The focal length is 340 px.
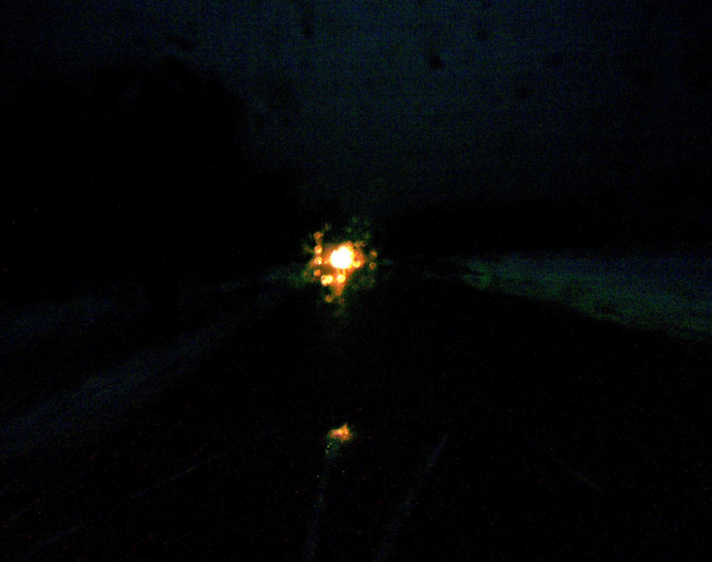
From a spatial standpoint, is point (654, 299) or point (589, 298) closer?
point (654, 299)

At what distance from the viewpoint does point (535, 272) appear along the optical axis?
67.4ft

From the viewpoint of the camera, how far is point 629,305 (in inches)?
427

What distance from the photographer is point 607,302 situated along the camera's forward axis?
11.5 meters

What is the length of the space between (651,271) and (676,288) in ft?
18.5

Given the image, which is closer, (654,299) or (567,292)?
(654,299)

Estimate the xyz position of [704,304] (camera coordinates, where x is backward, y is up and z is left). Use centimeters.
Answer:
(-996, -62, -966)

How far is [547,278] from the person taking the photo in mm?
17914

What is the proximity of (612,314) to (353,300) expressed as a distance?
7916 mm

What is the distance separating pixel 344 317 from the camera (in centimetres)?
895

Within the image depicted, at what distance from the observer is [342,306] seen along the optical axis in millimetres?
10493

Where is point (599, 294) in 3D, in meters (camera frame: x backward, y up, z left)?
(-12.47, -0.44, -8.57)

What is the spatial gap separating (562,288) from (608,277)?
2.78 meters

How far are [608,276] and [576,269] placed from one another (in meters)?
2.95

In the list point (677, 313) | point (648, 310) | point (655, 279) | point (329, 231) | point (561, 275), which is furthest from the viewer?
point (329, 231)

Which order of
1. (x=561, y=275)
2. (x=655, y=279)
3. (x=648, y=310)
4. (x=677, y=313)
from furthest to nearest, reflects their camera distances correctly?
(x=561, y=275), (x=655, y=279), (x=648, y=310), (x=677, y=313)

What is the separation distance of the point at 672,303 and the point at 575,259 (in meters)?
18.4

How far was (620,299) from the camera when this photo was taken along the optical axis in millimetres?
12024

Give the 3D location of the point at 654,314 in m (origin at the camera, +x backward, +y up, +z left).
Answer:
(-9.78, -0.88, -8.17)

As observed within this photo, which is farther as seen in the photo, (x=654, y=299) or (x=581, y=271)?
(x=581, y=271)

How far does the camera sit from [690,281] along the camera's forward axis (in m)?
13.0

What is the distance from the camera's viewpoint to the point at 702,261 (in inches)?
747

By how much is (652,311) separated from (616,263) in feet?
46.3
